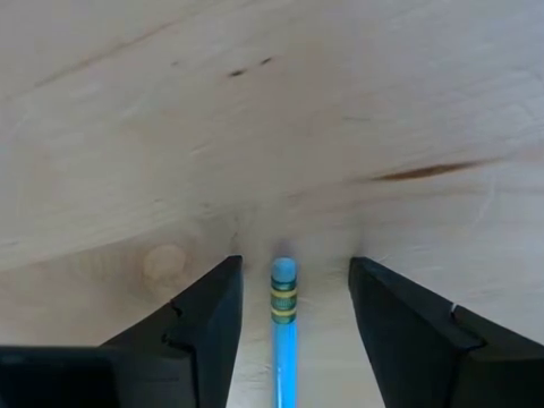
<question>left/right + up/down from the gripper's centerline to the blue pencil at (283,317)
[centimetres] Reply in plain English.</question>
<answer>Move 0.1 cm left and 1.4 cm down to align with the blue pencil at (283,317).</answer>
